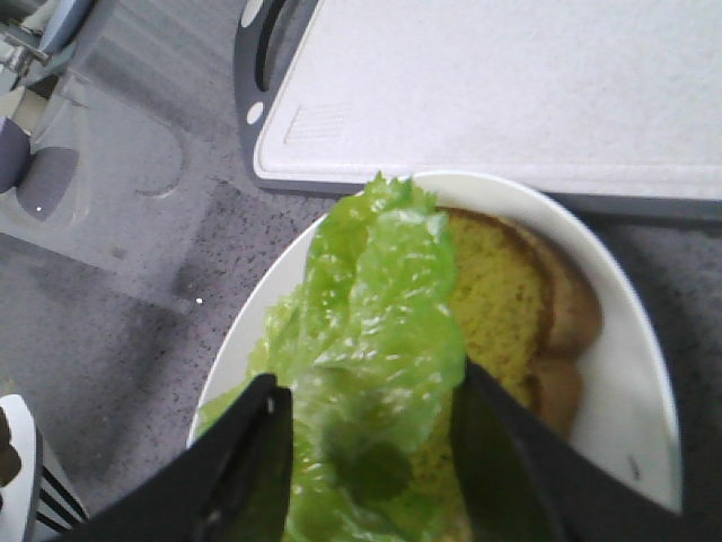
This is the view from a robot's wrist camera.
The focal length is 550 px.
Query: Please determine whether point [401, 491] is closer to the camera than point [192, 460]. Reply YES or NO.
Result: NO
Query: Along the viewing direction, how far away is point [122, 188], in metres?
Result: 0.488m
Query: i need the depth for point [42, 99]
Measure in metres.
Result: 1.172m
Query: What's the 3D distance point [42, 99] to point [239, 495], in metres?
Result: 1.319m
Query: Give the depth of point [683, 259] relative to the camera. Measure in metres.
Result: 0.144m
Query: Depth reading at point [239, 495], in metres?
Result: 0.079m
